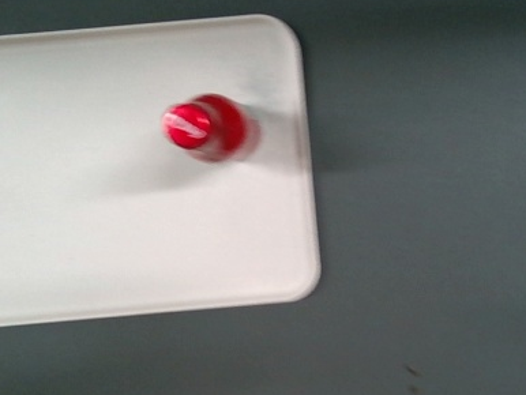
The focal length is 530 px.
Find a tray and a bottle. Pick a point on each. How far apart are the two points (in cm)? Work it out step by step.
Tray: at (56, 206), depth: about 50.1 cm
Bottle: at (210, 125), depth: about 35.7 cm
Offset in the image plane: about 18.6 cm
Depth offset = 50.1 - 35.7 = 14.4 cm
Distance = sqrt(offset in the image plane^2 + depth offset^2) = sqrt(18.6^2 + 14.4^2) = 23.5 cm
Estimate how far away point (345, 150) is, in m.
0.501
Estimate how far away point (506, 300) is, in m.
0.543
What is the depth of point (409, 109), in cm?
49.5
